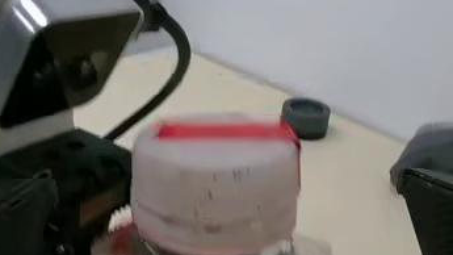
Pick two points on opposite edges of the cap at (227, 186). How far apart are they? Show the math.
Real size ≈ 3.5 cm
Opposite edges: (132, 183), (300, 189)
Size in pixels = √((300 − 132)² + (189 − 183)²) = 168 px
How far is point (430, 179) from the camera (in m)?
0.092
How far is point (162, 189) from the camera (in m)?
0.104
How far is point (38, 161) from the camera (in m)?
0.154
